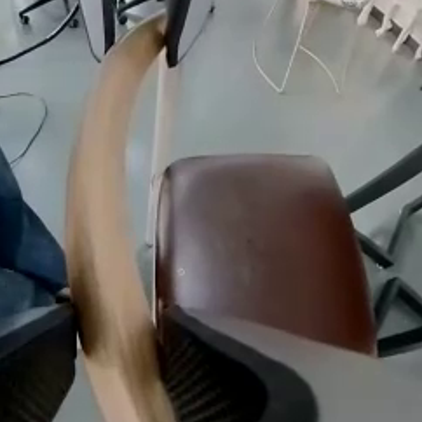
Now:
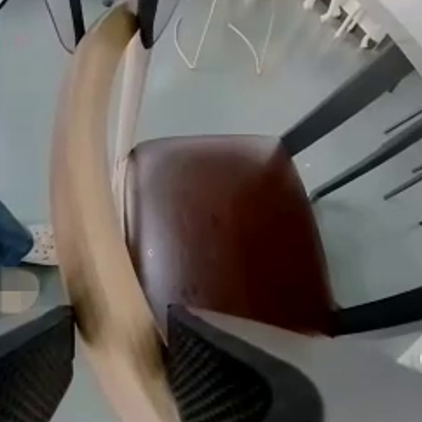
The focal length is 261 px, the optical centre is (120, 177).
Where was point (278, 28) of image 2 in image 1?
[342, 48]
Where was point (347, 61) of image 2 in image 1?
[405, 75]
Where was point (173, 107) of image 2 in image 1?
[271, 131]
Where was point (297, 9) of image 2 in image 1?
[353, 26]
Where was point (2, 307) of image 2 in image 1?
hidden
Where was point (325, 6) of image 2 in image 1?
[375, 20]
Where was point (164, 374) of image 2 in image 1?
on the gripper
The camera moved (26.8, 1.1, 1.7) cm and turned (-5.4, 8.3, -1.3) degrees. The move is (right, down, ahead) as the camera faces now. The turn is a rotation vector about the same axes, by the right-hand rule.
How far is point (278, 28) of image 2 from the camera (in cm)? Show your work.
Match in image 1: (342, 48)
Lens distortion: too large to triangulate
Estimated depth ≈ 143.5 cm
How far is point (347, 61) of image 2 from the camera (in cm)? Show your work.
Match in image 1: (405, 75)
Lens distortion: too large to triangulate
Estimated depth ≈ 140.0 cm
